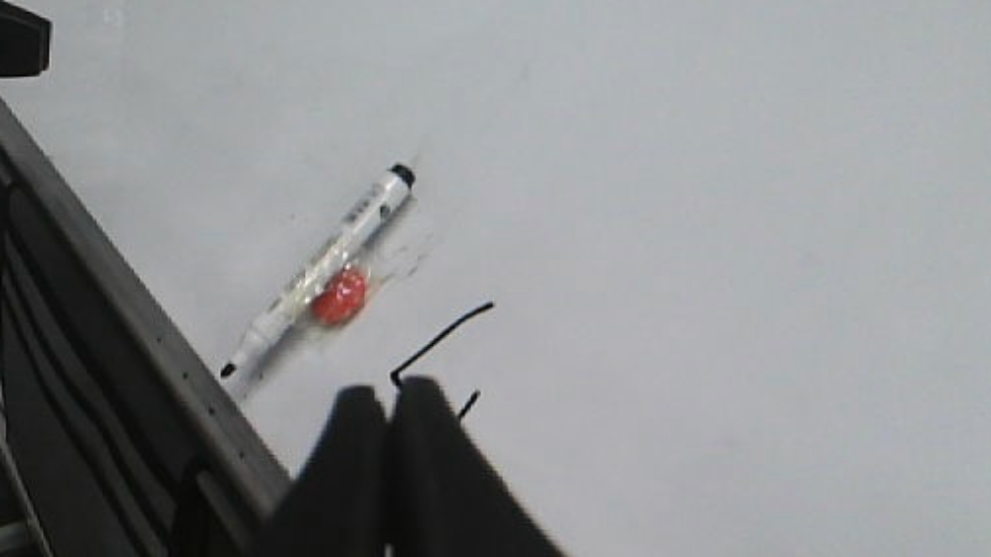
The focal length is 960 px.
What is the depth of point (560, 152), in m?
0.437
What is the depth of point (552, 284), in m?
0.401
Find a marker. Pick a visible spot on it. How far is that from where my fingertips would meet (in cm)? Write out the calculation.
Where the fingertips would meet: at (399, 453), depth: about 11.7 cm
Marker: at (389, 193), depth: about 45.8 cm
Ahead = object depth - fingertip depth = 45.8 - 11.7 = 34.1 cm
Right of the fingertips: about -0.3 cm
Down from the fingertips: about -3.1 cm
Distance = sqrt(ahead^2 + right^2 + down^2) = sqrt(34.1^2 + (-0.3)^2 + (-3.1)^2) = 34.2 cm
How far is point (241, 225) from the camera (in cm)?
51.5
